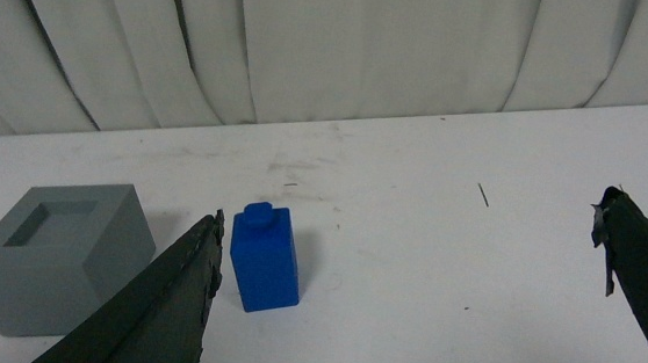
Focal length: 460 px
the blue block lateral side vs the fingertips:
left
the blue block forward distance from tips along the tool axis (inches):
6.7
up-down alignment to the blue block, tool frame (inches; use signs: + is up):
-7.9
